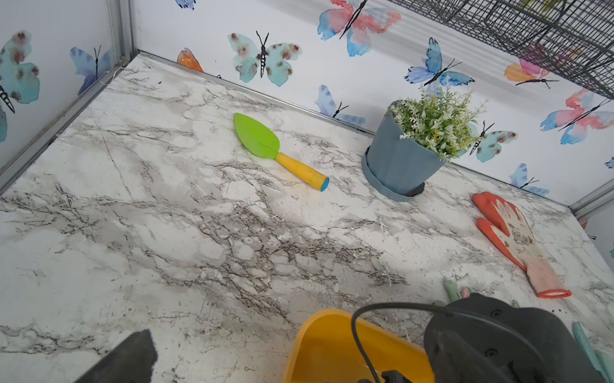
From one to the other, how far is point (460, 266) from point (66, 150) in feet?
2.09

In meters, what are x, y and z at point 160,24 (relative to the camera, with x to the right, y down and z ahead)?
(-0.295, -0.315, 0.545)

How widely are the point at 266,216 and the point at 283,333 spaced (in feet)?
0.50

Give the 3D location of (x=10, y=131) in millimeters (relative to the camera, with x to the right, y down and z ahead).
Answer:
(-422, -80, 374)

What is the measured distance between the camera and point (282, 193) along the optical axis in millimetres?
467

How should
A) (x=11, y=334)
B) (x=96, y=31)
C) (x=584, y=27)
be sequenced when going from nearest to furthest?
(x=11, y=334)
(x=96, y=31)
(x=584, y=27)

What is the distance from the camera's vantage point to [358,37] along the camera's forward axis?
0.56m

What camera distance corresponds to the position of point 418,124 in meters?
0.47

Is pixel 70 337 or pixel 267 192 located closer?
pixel 70 337

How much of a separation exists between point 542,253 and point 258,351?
0.57 metres

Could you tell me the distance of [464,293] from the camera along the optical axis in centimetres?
47.8

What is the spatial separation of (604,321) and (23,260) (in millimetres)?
894

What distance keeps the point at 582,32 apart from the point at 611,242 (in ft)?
1.68

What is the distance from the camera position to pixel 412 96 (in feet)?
2.11

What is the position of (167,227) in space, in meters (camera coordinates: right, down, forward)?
(-0.183, 0.044, 0.362)

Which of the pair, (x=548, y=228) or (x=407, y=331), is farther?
(x=548, y=228)

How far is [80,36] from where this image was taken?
1.486ft

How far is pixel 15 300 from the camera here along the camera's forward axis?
0.26m

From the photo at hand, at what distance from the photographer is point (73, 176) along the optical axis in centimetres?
35.5

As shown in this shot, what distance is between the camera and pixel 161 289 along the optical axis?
318 mm

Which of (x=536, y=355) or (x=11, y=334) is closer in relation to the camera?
(x=536, y=355)

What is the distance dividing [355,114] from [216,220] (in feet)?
1.40

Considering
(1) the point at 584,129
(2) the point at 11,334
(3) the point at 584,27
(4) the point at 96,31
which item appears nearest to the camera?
(2) the point at 11,334
